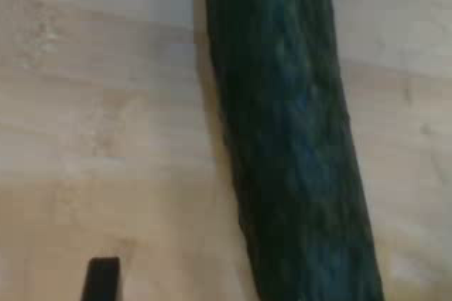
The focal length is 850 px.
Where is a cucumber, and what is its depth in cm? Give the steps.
Location: (271, 34)
Opposite edges: (225, 131), (346, 110)
Apparent size = √((346 - 225)² + (131 - 110)²) = 123 px
Actual size ≈ 3.7 cm
Distance from the camera = focal length · actual size / apparent size = 850 · 3.7 / 123 = 25.6 cm
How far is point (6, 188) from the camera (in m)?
0.30
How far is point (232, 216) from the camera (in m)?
0.29
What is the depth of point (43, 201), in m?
0.30
